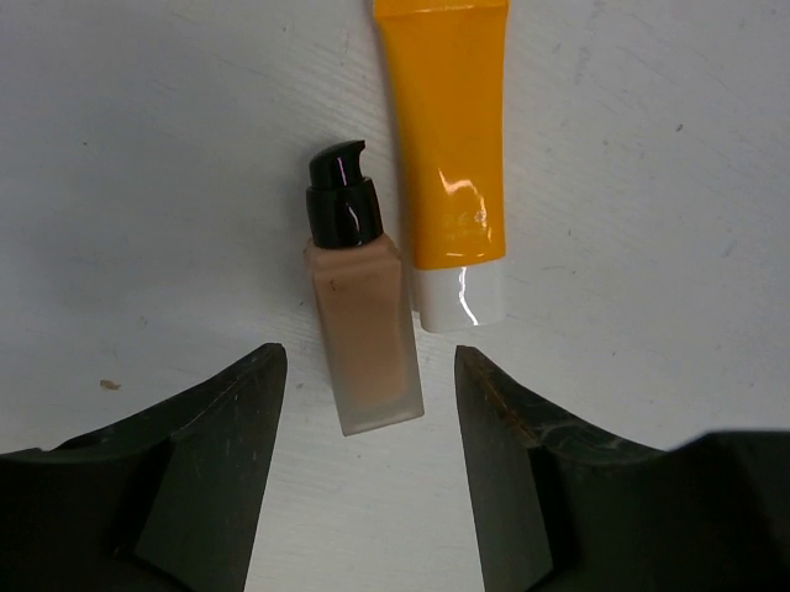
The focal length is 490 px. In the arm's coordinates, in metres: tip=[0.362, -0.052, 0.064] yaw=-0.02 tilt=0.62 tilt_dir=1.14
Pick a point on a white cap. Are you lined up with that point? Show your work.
White cap: pixel (459, 299)
Spot straight below the gripper: (357, 336)
Gap right in the image ≈ 0.042 m
Gap up in the image ≈ 0.006 m
Image right, in the arm's axes = (cos(yaw), sin(yaw)) = (cos(-0.02), sin(-0.02)) = (1.000, -0.020)
Image up, in the arm's axes = (-sin(yaw), cos(yaw)) = (0.020, 1.000)
Move = gap right · image right + gap up · image up = 0.042 · (1.000, -0.020) + 0.006 · (0.020, 1.000) = (0.042, 0.005) m
Goal = tip + move = (0.362, -0.052) + (0.042, 0.005) = (0.404, -0.047) m
Length of the move = √(0.042² + 0.005²) = 0.042 m
Lined up (within 0.02 m)? 0.042 ≥ 0.02, so no
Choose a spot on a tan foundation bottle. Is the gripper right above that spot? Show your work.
Tan foundation bottle: pixel (362, 333)
Spot straight below the gripper: (357, 336)
Gap right in the image ≈ 0.002 m
Gap up in the image ≈ 0.001 m
Image right, in the arm's axes = (cos(yaw), sin(yaw)) = (cos(-0.02), sin(-0.02)) = (1.000, -0.020)
Image up, in the arm's axes = (-sin(yaw), cos(yaw)) = (0.020, 1.000)
Move = gap right · image right + gap up · image up = 0.002 · (1.000, -0.020) + 0.001 · (0.020, 1.000) = (0.002, 0.001) m
Goal = tip + move = (0.362, -0.052) + (0.002, 0.001) = (0.364, -0.051) m
Length of the move = √(0.002² + 0.001²) = 0.002 m
Lined up (within 0.02 m)? 0.002 < 0.02, so yes
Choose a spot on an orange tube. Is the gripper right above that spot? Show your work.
Orange tube: pixel (447, 136)
Spot straight below the gripper: (357, 336)
Gap right in the image ≈ 0.036 m
Gap up in the image ≈ 0.064 m
Image right, in the arm's axes = (cos(yaw), sin(yaw)) = (cos(-0.02), sin(-0.02)) = (1.000, -0.020)
Image up, in the arm's axes = (-sin(yaw), cos(yaw)) = (0.020, 1.000)
Move = gap right · image right + gap up · image up = 0.036 · (1.000, -0.020) + 0.064 · (0.020, 1.000) = (0.037, 0.063) m
Goal = tip + move = (0.362, -0.052) + (0.037, 0.063) = (0.399, 0.011) m
Length of the move = √(0.037² + 0.063²) = 0.073 m
Lined up (within 0.02 m)? 0.073 ≥ 0.02, so no
